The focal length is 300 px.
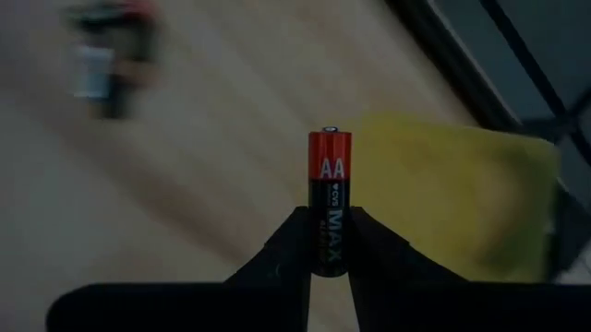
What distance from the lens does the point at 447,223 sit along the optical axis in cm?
29.6

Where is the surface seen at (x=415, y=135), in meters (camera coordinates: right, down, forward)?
(0.112, -0.031, 0.286)

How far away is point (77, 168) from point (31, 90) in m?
0.062

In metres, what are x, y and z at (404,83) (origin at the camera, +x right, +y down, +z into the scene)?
(0.100, -0.079, 0.281)

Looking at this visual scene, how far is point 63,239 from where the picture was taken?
0.725ft

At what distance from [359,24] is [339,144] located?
21.5cm

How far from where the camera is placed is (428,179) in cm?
29.0

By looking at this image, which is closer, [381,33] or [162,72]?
[162,72]

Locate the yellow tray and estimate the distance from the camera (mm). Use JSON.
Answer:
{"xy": [463, 203], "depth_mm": 300}

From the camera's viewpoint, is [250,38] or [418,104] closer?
[250,38]

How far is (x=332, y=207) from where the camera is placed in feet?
0.312

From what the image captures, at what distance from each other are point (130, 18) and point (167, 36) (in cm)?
2.6

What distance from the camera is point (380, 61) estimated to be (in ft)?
0.900

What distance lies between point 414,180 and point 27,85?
1.053ft

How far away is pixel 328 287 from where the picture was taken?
0.272m

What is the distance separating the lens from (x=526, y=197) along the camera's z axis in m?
0.268

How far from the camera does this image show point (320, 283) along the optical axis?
0.271 m
